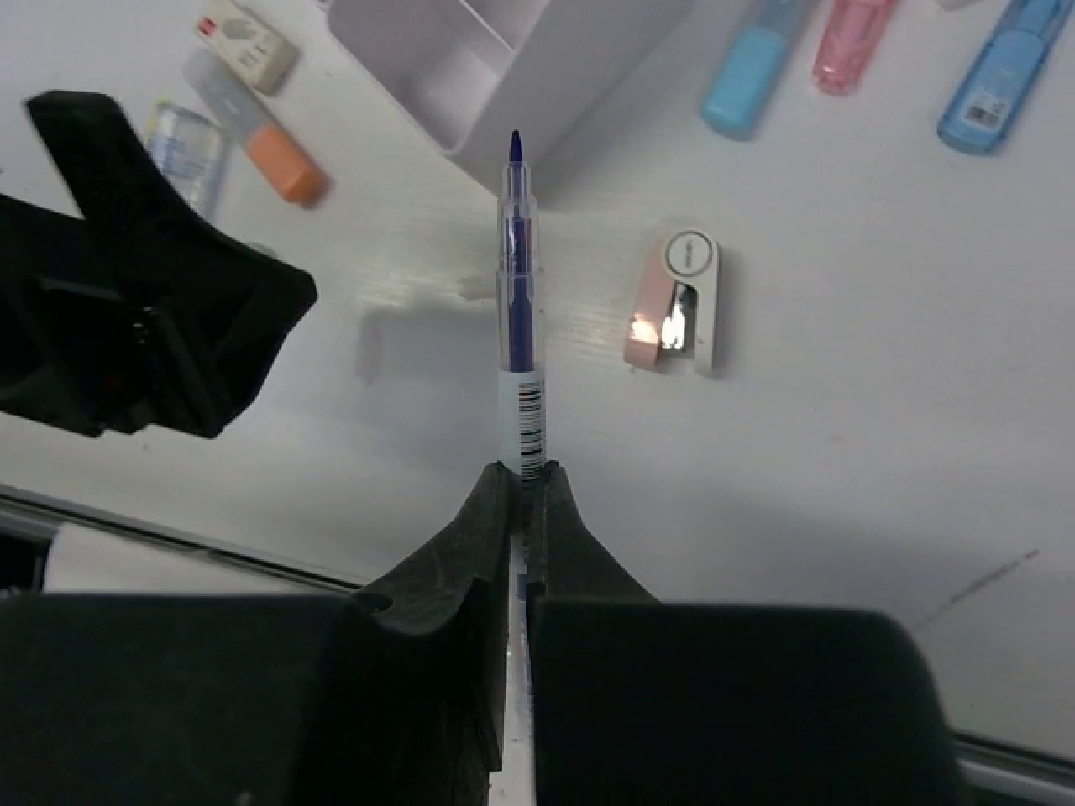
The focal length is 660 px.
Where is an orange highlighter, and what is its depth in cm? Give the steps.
Location: (299, 183)
Endpoints: (237, 142), (269, 114)
Span in the image = √((269 − 237)² + (142 − 114)²) = 43 px
Physical span ≈ 2.4 cm
Depth = focal length × physical span / span in the image = 660 × 2.4 / 43 = 36.8 cm
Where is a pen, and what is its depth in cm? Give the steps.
Location: (983, 109)
Endpoints: (980, 55), (1032, 85)
Span in the image = √((1032 − 980)² + (85 − 55)²) = 60 px
Physical span ≈ 2.5 cm
Depth = focal length × physical span / span in the image = 660 × 2.5 / 60 = 27.5 cm
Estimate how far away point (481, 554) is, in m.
0.093
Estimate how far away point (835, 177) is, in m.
0.306
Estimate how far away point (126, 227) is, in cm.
17.1
